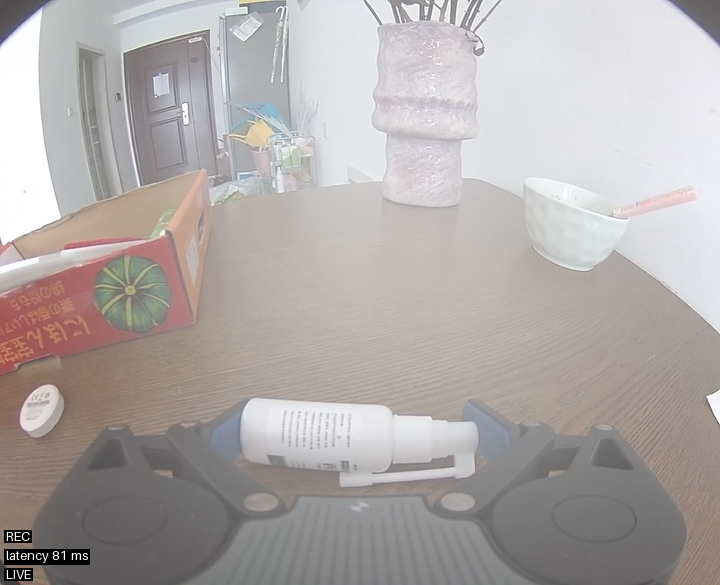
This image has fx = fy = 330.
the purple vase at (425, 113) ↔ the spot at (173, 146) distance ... 4523 millimeters.
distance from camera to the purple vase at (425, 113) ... 317 millimeters.
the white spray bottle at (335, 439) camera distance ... 110 millimeters.
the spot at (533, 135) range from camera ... 416 millimeters.
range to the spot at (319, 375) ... 182 millimeters.
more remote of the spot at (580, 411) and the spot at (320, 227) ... The spot at (320, 227).
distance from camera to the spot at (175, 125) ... 3263 millimeters.
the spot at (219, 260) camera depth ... 296 millimeters.
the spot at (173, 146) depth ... 3423 millimeters.
